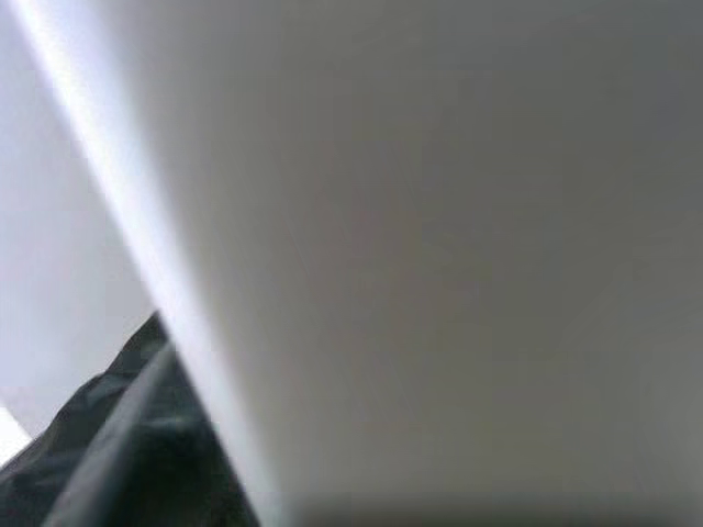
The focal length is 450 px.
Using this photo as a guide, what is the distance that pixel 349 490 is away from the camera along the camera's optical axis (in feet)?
0.225

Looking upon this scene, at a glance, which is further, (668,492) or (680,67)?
(668,492)

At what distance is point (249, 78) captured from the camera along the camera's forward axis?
0.051m

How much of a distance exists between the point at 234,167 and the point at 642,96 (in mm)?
46

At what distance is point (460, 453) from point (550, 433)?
1.3cm

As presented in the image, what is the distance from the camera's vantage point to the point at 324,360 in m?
0.061

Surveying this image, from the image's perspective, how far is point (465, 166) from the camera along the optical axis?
50 millimetres

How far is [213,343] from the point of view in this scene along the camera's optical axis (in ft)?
0.206

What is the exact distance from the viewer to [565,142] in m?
0.049

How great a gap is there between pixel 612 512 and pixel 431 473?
0.090 feet

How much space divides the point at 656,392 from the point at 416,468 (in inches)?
1.39

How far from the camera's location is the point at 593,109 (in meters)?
0.048

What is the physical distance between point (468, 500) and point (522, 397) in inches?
0.78

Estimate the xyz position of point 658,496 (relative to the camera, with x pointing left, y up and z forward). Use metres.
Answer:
(-0.044, -0.034, 0.064)

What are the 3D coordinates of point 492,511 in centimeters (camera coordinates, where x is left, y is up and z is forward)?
(-2.1, -3.8, 6.7)

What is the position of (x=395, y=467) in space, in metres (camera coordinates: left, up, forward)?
(-0.006, -0.031, 0.067)

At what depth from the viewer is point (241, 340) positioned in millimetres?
62

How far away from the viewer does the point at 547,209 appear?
0.052 m

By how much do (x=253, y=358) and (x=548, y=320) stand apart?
0.040m
